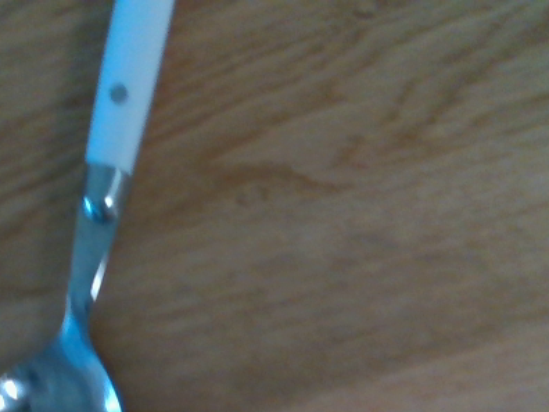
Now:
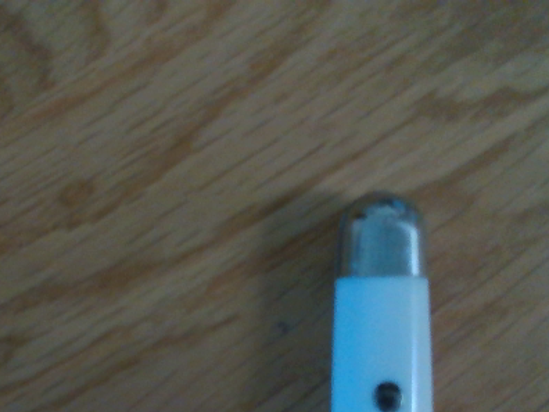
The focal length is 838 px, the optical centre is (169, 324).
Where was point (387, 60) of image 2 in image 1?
out of view
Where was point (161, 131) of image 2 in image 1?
out of view
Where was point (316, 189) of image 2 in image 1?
out of view
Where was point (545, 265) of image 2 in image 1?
out of view
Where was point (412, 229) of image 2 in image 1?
out of view
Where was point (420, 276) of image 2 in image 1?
out of view
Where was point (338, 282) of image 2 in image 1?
out of view
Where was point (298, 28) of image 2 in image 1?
out of view
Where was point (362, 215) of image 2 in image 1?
out of view
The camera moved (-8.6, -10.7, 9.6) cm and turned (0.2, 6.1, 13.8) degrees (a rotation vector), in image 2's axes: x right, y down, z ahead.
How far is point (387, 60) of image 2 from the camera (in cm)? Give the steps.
Same point in image 1: out of view, so can't triangulate
Depth by eye ≈ 14.9 cm
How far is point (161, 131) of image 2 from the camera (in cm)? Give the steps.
Same point in image 1: out of view, so can't triangulate
Depth by eye ≈ 14.8 cm
